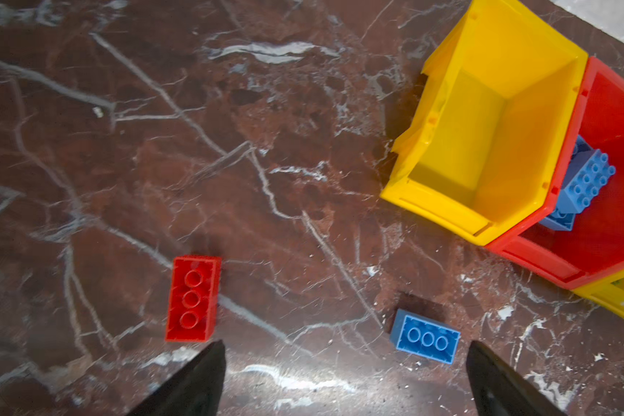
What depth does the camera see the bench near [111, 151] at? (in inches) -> Maybe 8.3 inches.
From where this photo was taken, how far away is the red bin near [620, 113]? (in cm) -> The camera is 25.0 centimetres from the red bin near [620, 113].
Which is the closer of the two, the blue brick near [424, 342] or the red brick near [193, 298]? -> It's the red brick.
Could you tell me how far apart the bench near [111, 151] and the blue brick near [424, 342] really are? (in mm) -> They're about 331 millimetres apart.
